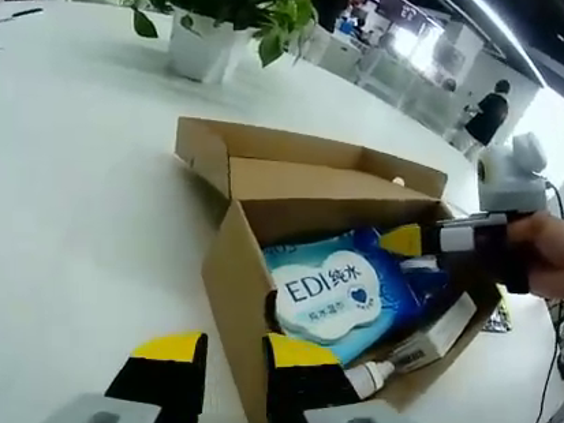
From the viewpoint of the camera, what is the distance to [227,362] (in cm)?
18.9

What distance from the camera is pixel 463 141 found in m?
2.879

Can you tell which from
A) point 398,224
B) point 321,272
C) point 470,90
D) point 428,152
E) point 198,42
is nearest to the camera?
point 321,272

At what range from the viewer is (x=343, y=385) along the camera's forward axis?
0.068 meters

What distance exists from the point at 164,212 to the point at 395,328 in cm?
24.0

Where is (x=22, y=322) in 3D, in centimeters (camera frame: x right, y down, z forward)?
(-17.5, 8.2, 12.8)

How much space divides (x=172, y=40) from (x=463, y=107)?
10.569ft

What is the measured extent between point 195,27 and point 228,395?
0.482 meters

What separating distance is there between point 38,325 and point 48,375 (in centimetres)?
3.8

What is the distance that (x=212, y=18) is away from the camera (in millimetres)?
360

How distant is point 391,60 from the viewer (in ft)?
7.519

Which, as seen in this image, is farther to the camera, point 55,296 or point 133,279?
point 133,279

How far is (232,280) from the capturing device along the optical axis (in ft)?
0.588

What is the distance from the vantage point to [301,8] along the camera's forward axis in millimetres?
440

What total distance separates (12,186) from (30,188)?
2.2 cm

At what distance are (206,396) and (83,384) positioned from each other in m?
0.085

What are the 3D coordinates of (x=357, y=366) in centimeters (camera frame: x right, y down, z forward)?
(6.6, 12.5, 20.6)

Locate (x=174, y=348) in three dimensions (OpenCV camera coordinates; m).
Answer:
(-0.035, 0.047, 0.085)

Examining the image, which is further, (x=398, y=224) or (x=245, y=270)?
(x=398, y=224)

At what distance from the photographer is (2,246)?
14.9 centimetres

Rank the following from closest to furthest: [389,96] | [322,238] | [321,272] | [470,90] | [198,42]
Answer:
[321,272] → [322,238] → [198,42] → [389,96] → [470,90]

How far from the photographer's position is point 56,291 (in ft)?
0.518

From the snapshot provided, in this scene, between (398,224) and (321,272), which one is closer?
(321,272)
